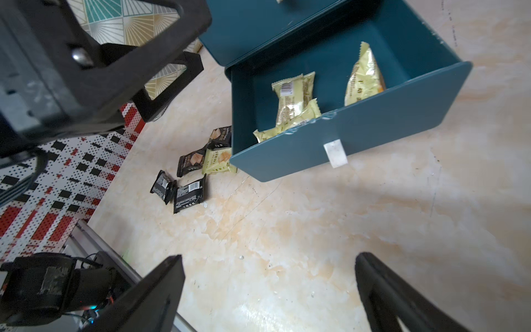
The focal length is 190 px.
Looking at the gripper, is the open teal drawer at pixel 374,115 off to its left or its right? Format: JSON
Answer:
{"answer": "right"}
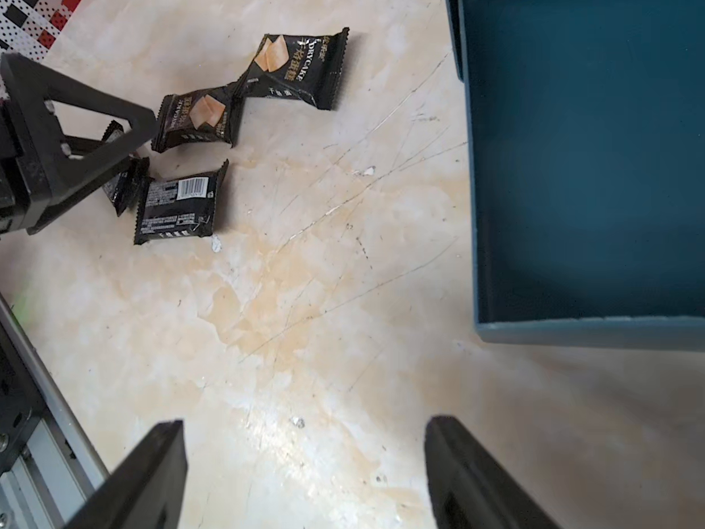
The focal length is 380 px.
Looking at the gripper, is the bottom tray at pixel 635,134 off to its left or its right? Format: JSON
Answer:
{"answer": "right"}
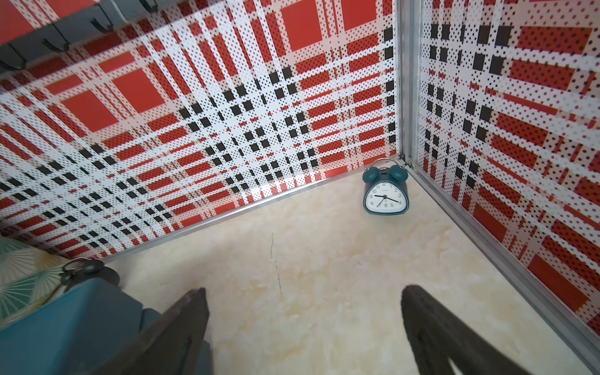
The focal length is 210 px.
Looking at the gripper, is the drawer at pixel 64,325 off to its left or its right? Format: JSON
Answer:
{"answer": "left"}
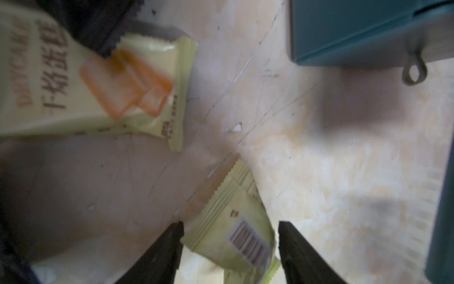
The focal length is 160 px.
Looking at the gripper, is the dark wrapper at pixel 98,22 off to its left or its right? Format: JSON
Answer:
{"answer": "left"}
